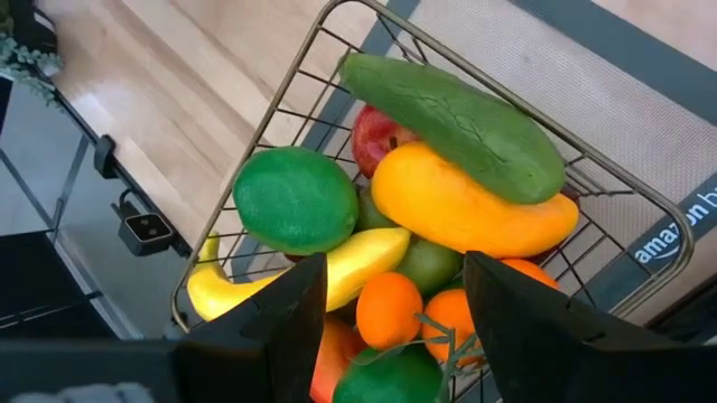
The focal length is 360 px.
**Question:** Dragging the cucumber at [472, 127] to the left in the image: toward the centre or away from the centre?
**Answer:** toward the centre

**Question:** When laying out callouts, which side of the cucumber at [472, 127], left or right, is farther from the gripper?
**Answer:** right

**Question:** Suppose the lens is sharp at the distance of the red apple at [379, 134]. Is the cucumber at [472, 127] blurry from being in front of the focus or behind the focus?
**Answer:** in front of the focus

